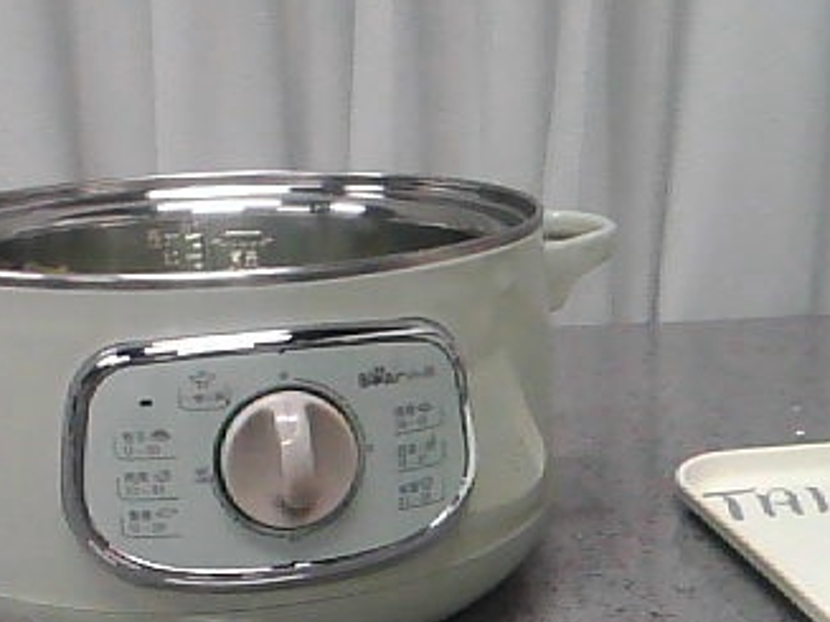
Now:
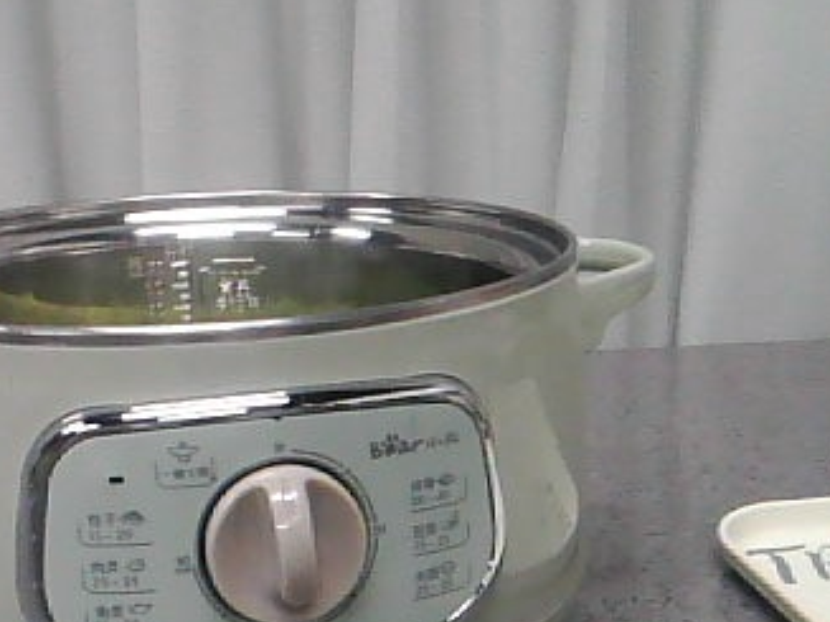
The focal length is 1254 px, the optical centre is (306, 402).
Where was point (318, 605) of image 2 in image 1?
[316, 511]
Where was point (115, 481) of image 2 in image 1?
[145, 404]
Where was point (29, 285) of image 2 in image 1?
[62, 254]
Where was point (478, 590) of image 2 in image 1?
[454, 502]
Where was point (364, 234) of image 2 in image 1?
[359, 209]
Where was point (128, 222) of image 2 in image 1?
[148, 198]
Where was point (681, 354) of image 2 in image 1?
[659, 327]
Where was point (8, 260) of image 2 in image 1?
[44, 230]
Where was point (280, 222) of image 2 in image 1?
[284, 198]
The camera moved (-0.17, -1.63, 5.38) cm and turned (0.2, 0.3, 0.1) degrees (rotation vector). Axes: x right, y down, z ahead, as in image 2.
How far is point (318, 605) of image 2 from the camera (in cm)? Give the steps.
Same point in image 1: (316, 511)
Lens distortion: small
Corrected for the turn = (316, 511) rotated by (-0.2, -0.3, -0.1) degrees = (310, 515)
Disparity in y = 515 - 605 = -90 px
Pixels from centre = 515 - 402 = 113 px
Depth = (focal length · move down - pixels from centre · move ahead) / disparity = (1254 · (-1.63) - 113 · 5.38) / (-90) = (-2044.02 - 607.94) / (-90) = -2651.96 / (-90) = 29.5 cm
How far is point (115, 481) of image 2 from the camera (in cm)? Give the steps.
Same point in image 1: (145, 404)
Lens distortion: small
Corrected for the turn = (145, 404) rotated by (-0.2, -0.3, -0.1) degrees = (138, 409)
Disparity in y = 409 - 481 = -72 px
Pixels from centre = 409 - 402 = 7 px
Depth = (focal length · move down - pixels from centre · move ahead) / disparity = (1254 · (-1.63) - 7 · 5.38) / (-72) = (-2044.02 - 37.66) / (-72) = -2081.68 / (-72) = 28.9 cm
